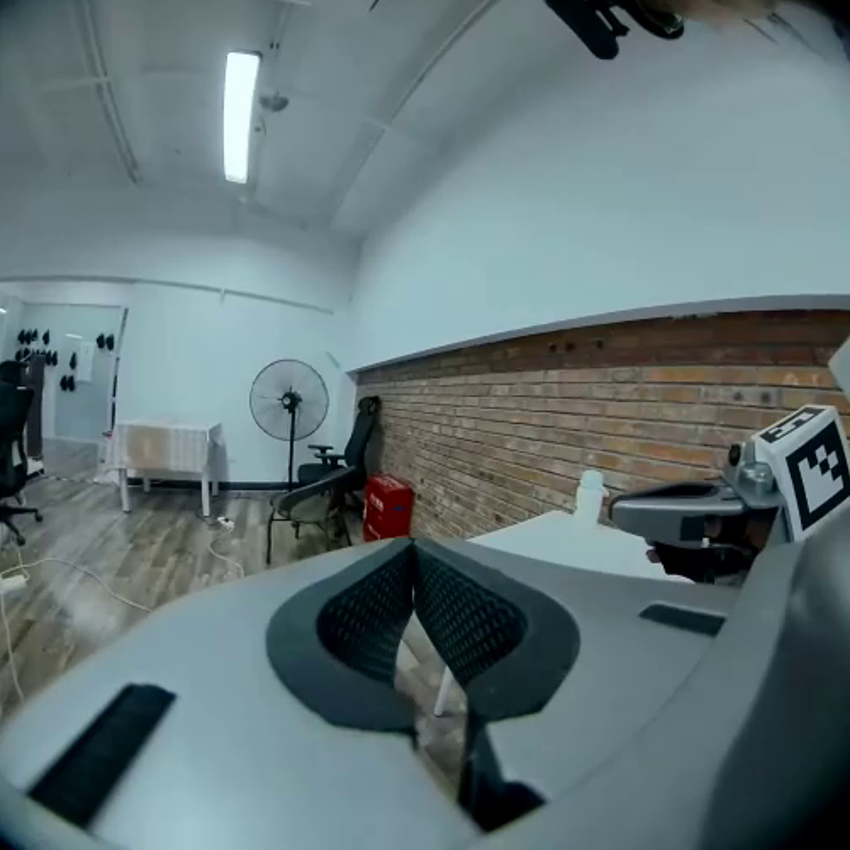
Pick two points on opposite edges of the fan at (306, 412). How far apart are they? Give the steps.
Real size ≈ 66.7 cm
Opposite edges: (267, 432), (328, 402)
Size in the image = √((328 − 267)² + (432 − 402)²) = 68 px
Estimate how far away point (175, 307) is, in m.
1.946
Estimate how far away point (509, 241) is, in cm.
94.6
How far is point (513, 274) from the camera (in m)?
0.936
